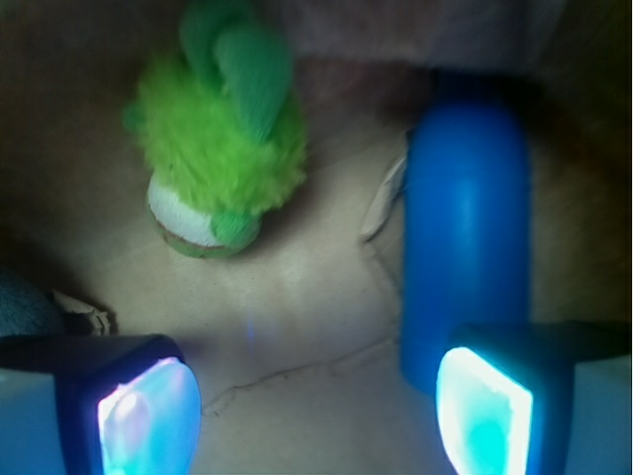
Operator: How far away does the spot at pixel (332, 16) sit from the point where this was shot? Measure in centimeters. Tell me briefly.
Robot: In this image, the depth of the spot at pixel (332, 16) is roughly 6.1 cm.
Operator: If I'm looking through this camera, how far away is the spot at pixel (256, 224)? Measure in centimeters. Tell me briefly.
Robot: The spot at pixel (256, 224) sits 9.2 cm from the camera.
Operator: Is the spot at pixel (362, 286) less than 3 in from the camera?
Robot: no
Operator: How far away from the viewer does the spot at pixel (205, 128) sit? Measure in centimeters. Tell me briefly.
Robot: From where the picture was taken, the spot at pixel (205, 128) is about 7.2 cm away.
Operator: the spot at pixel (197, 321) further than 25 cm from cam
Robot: no
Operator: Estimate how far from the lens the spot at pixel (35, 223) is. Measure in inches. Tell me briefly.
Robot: Seen from the camera, the spot at pixel (35, 223) lies at a depth of 4.3 in.
